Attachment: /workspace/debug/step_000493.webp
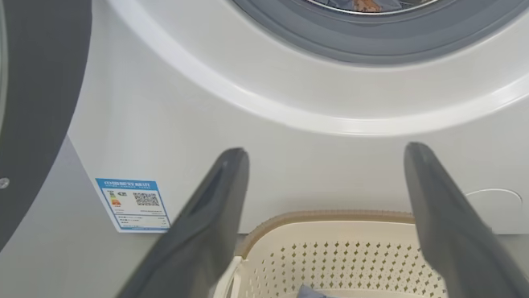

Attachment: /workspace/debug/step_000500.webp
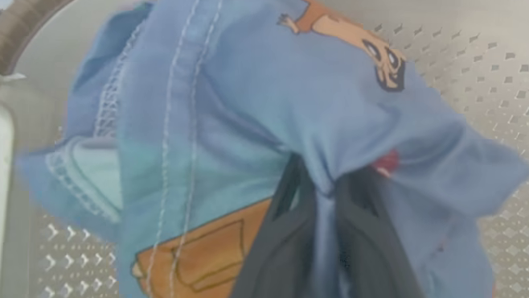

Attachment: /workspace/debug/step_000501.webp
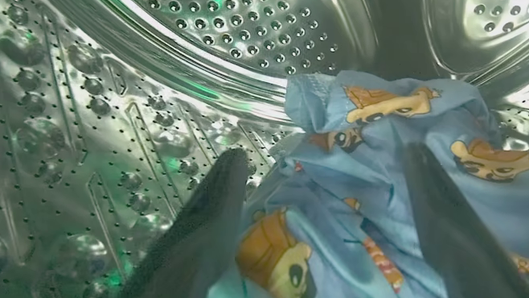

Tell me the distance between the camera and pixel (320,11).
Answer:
Seen from the camera, pixel (320,11) lies at a depth of 32.8 centimeters.
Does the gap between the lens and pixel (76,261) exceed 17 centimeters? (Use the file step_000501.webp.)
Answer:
Yes.
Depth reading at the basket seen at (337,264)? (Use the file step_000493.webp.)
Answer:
The distance between the lens and the basket seen at (337,264) is 48.8 centimeters.
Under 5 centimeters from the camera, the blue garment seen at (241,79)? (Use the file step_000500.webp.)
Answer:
No.
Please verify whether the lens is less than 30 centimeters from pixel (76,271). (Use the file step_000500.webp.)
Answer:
Yes.
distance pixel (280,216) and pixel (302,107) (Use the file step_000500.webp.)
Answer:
A string stretched from pixel (280,216) to pixel (302,107) would measure 2.2 centimeters.
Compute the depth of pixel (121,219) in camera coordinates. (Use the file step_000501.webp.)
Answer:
From where the picture was taken, pixel (121,219) is about 28.3 centimeters away.
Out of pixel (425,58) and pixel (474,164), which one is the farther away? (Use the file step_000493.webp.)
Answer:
Out of pixel (425,58) and pixel (474,164), the one further from the camera is pixel (474,164).
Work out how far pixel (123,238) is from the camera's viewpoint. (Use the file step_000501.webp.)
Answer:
In camera coordinates, pixel (123,238) has a depth of 27.8 centimeters.
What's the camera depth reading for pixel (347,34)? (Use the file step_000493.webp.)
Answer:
The distance from the camera to pixel (347,34) is 34.2 centimeters.
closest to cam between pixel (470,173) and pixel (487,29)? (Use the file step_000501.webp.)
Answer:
Between pixel (470,173) and pixel (487,29), the lens is nearest to pixel (470,173).
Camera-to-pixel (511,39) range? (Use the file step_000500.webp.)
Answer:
The range from the camera to pixel (511,39) is 20.4 centimeters.
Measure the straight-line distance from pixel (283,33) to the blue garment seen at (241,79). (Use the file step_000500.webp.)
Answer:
The distance from pixel (283,33) to the blue garment seen at (241,79) is 1.5 centimeters.
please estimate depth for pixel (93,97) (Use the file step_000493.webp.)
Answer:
The distance between the camera and pixel (93,97) comes out to 39.3 centimeters.
